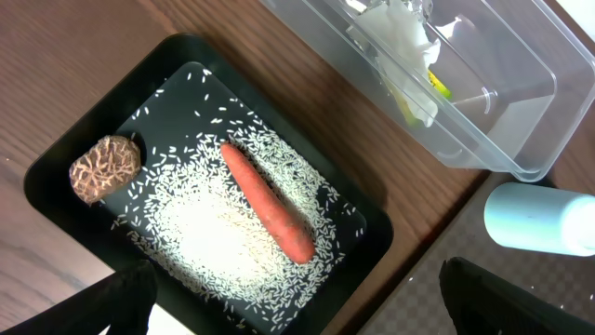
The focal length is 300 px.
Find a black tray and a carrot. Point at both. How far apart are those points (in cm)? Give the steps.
Black tray: pixel (84, 221), depth ≈ 26.4 cm
Carrot: pixel (288, 233), depth ≈ 27.7 cm
Offset across the image ≈ 18.1 cm
Depth offset = 27.7 − 26.4 = 1.3 cm
Distance = √(offset across the image² + depth offset²) = √(18.1² + 1.3²) = 18.1 cm
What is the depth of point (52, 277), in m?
0.266
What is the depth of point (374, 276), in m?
0.327
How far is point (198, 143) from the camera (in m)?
0.290
